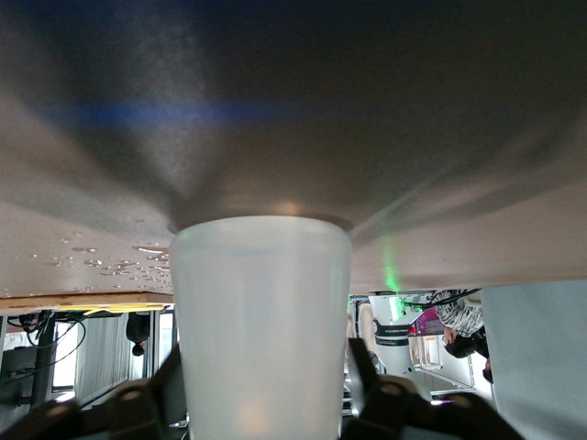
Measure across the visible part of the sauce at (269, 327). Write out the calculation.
Physical size ≈ 5.8 cm
Opposite edges: (178, 327), (344, 327)
Apparent size = 344 − 178 = 166 px
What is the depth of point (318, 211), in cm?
11.2
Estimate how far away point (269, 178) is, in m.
0.082
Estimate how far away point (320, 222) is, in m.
0.122
